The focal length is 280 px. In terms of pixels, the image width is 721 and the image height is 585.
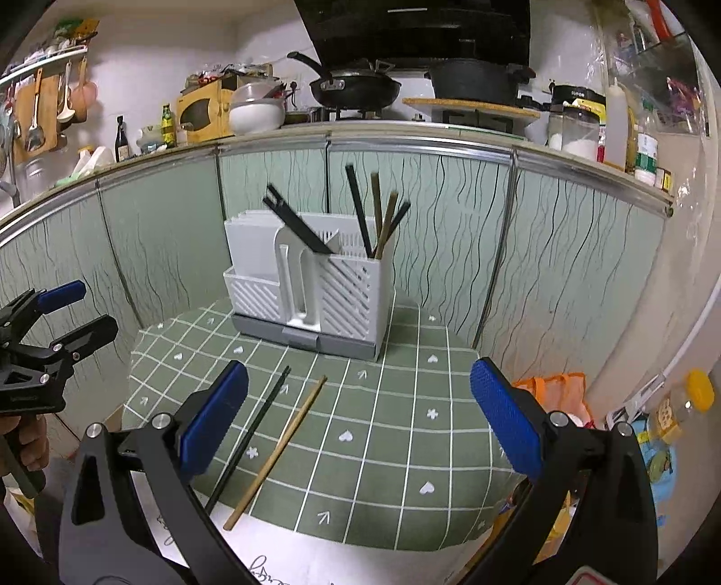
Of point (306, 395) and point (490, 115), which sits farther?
point (490, 115)

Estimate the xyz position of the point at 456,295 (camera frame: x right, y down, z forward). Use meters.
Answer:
(0.254, 0.021, 0.680)

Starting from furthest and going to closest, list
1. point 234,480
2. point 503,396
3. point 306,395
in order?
point 306,395 → point 234,480 → point 503,396

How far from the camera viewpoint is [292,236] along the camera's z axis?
34.5 cm

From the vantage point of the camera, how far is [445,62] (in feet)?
1.944

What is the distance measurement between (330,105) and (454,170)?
0.558 metres

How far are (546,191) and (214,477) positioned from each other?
0.726 metres

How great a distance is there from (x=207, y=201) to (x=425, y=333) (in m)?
0.838

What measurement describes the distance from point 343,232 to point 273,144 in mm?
511

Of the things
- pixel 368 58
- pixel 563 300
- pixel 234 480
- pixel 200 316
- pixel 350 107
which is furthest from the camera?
pixel 368 58

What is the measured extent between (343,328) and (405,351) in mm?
109

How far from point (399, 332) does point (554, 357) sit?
51.4 cm

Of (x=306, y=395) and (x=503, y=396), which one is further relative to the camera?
(x=306, y=395)

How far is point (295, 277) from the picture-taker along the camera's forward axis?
35.2 cm

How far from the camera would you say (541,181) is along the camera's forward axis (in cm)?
45.0

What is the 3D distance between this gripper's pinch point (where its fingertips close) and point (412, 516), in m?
0.208

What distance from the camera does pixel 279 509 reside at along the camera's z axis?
0.204 metres

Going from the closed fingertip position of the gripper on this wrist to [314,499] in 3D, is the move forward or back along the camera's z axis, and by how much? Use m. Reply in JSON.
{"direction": "forward", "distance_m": 0.088}

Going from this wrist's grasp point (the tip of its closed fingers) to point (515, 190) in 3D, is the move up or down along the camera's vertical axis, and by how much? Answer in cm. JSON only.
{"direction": "up", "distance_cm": 24.0}

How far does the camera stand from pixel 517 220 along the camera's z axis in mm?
513

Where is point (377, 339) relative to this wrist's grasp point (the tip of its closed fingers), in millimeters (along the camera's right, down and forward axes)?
(26, 35, 244)

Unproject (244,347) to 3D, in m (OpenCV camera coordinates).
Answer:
(-0.177, 0.094, 0.405)

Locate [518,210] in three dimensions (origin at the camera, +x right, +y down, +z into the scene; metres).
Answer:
(0.343, -0.165, 0.501)

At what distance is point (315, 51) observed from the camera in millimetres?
987

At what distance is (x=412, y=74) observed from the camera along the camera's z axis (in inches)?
35.48

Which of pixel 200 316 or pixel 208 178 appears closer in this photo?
pixel 200 316

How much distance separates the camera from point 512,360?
2.188 feet
